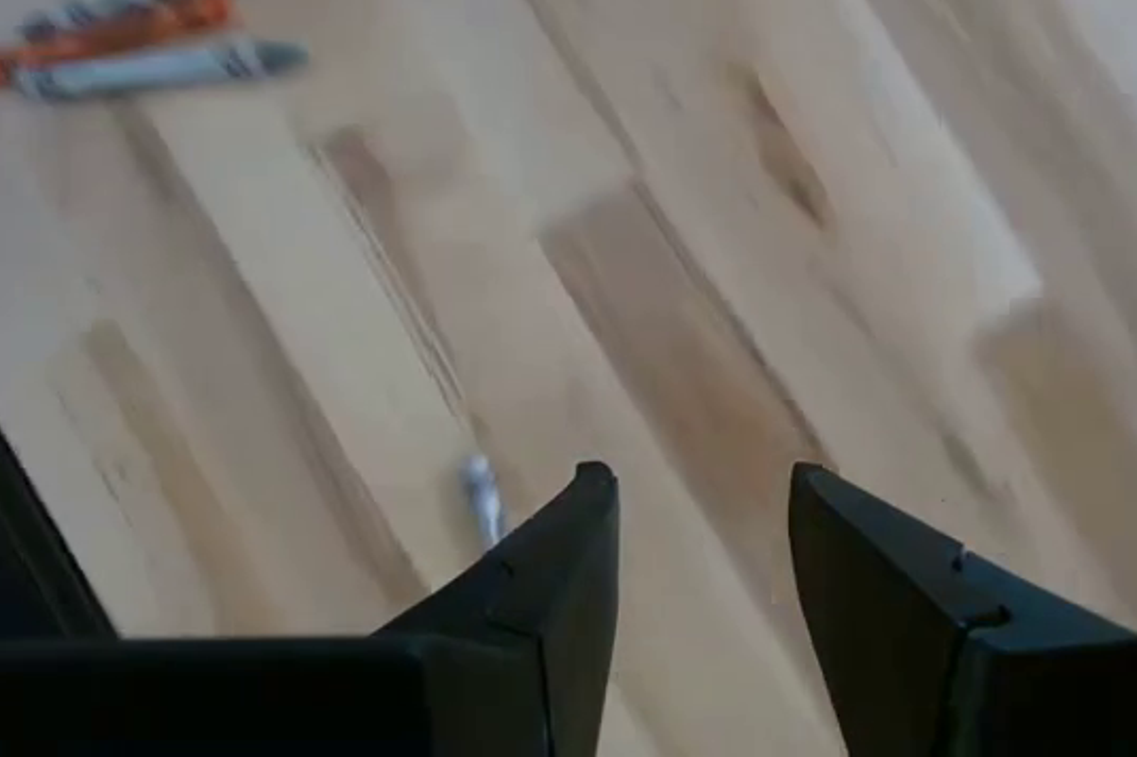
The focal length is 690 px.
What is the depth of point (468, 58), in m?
0.22
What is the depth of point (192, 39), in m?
0.22
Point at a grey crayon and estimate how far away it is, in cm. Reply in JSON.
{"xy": [245, 58], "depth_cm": 22.4}
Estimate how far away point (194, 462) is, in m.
0.22
